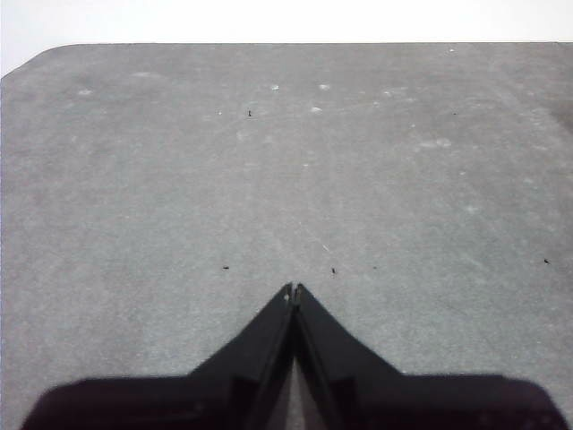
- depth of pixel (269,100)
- Maybe 48.4 centimeters.
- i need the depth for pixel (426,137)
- About 41.3 centimeters.
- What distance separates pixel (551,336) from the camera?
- Pixel (551,336) sits about 23.0 centimeters away.
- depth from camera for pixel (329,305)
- Looks like 24.6 centimeters.
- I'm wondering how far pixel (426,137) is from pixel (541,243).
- About 16.2 centimeters, straight-line.
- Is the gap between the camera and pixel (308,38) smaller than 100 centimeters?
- yes
